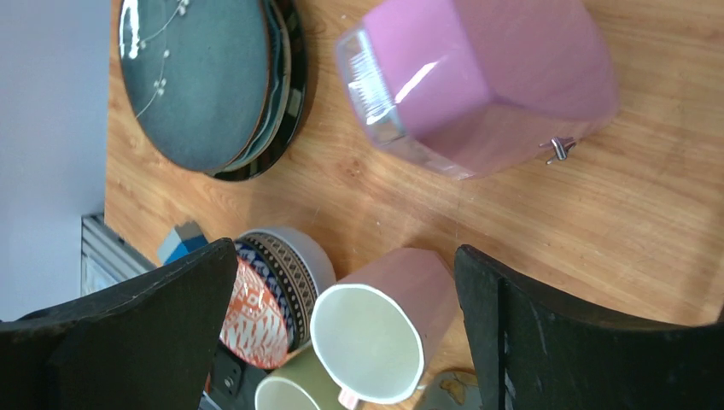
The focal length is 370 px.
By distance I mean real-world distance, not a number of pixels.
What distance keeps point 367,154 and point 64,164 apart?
523 mm

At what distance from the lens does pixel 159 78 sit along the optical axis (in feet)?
1.272

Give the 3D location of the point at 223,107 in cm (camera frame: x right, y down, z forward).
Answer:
(-13.0, -9.2, 35.2)

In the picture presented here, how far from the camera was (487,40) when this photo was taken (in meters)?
0.091

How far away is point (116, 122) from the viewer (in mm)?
525

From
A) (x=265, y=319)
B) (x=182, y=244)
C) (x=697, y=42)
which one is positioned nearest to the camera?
(x=697, y=42)

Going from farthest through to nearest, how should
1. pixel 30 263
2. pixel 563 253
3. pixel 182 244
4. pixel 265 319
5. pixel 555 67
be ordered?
pixel 30 263 > pixel 182 244 > pixel 265 319 > pixel 563 253 > pixel 555 67

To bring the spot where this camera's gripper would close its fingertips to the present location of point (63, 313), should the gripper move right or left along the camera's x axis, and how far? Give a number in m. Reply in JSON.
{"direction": "left", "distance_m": 0.054}

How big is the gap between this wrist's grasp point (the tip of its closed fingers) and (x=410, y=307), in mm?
88

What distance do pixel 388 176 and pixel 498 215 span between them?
0.097 metres

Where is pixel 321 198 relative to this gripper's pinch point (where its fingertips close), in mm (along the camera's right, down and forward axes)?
(-31, -22, 217)

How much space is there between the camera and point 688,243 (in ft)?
0.750

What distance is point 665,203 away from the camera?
23.0 centimetres

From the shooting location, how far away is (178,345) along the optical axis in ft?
0.338

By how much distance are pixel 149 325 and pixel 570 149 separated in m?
0.255

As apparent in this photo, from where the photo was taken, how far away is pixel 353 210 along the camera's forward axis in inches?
13.78

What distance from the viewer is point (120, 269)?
0.600 m

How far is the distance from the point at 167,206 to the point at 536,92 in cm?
50.4

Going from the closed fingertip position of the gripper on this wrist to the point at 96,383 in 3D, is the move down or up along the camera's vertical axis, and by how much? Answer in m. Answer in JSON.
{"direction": "down", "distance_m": 0.018}

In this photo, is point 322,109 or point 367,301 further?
point 322,109

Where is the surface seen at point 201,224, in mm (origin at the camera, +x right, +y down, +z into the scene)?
(-203, 28, 472)

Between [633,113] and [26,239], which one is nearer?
[633,113]

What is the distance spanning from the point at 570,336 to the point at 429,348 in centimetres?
16.5

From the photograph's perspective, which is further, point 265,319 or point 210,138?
point 210,138

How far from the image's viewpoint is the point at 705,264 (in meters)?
0.227

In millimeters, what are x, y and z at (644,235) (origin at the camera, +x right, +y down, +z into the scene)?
(189, 21, 239)

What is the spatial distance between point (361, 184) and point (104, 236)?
51.0 cm
